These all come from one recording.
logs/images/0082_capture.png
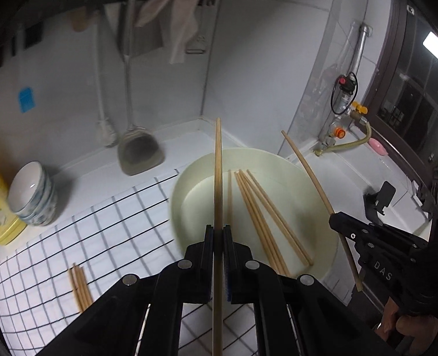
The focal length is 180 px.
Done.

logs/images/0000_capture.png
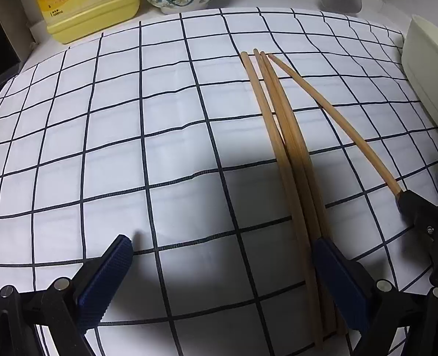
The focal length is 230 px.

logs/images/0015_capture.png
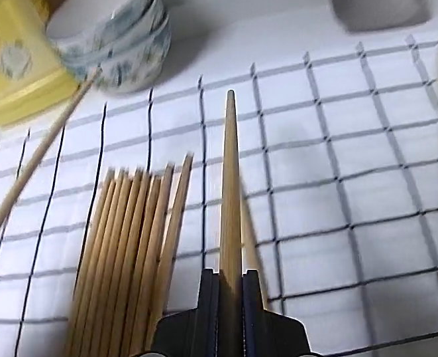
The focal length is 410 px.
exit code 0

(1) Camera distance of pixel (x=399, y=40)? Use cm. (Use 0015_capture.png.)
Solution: 31.5
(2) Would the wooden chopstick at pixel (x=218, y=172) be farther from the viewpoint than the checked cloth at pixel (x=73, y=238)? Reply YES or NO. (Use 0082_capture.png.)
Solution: NO
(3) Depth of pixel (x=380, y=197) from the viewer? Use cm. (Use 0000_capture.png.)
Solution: 13.3
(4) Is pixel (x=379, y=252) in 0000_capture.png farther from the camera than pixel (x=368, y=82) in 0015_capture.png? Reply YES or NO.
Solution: NO
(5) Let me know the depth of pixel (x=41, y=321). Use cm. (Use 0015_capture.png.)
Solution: 25.7
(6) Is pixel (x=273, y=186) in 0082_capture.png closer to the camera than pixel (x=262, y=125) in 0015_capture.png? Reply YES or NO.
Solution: NO
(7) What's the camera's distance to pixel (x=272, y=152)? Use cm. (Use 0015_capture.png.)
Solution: 30.0
